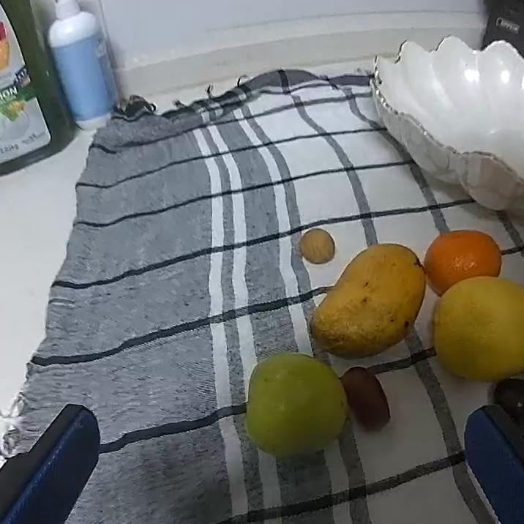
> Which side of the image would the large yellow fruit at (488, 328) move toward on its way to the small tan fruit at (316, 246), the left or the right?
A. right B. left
B.
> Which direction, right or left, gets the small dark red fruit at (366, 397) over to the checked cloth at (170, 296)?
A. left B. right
A.
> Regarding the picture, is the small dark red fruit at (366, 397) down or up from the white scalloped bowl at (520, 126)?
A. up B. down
B.
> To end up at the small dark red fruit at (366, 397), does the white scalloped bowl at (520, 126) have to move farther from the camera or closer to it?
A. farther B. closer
B.
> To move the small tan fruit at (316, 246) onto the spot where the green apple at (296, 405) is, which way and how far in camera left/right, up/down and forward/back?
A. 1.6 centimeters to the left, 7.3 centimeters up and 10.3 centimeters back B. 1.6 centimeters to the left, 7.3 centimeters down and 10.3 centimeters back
B.
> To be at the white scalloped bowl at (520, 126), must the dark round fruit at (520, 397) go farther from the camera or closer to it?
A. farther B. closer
A.
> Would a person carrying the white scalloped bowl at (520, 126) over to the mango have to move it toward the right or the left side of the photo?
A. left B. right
A.
